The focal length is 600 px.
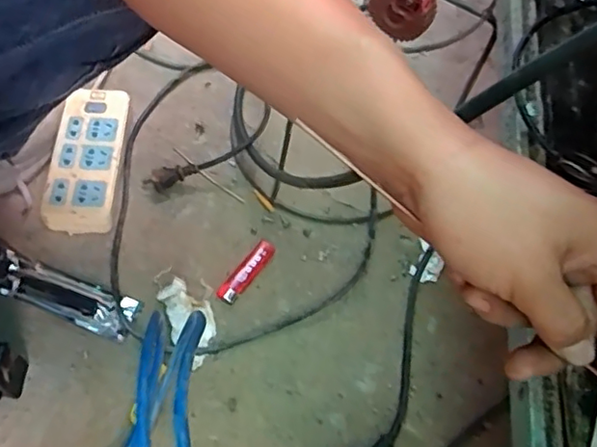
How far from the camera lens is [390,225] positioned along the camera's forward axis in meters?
0.709

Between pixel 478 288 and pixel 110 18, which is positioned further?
pixel 110 18

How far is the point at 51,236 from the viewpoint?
647mm

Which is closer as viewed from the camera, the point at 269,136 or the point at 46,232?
the point at 46,232

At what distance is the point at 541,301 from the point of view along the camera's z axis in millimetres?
264

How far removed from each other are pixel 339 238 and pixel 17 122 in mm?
361

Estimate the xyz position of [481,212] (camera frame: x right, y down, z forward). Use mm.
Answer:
(78, -5, 259)

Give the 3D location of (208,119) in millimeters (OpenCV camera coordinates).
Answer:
(-115, -132, 756)

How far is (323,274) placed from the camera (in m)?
0.668

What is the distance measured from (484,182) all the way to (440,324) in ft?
1.391

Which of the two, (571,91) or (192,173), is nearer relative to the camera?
(571,91)

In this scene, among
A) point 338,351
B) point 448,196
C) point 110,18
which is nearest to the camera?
point 448,196

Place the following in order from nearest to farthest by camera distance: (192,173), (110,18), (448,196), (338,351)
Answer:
(448,196), (110,18), (338,351), (192,173)

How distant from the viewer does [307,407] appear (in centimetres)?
59.8

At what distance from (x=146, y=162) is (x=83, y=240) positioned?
12.2 centimetres

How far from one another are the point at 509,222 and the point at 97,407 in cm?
46.0

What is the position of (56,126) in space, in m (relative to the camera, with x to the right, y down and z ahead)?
(-0.286, -0.114, 0.690)

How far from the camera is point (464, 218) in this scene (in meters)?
0.261

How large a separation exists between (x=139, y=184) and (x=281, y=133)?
0.607 feet

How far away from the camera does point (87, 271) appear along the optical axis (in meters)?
0.635

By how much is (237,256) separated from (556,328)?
441 mm

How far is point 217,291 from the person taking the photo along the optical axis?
644 mm

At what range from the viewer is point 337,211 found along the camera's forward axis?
0.714 m
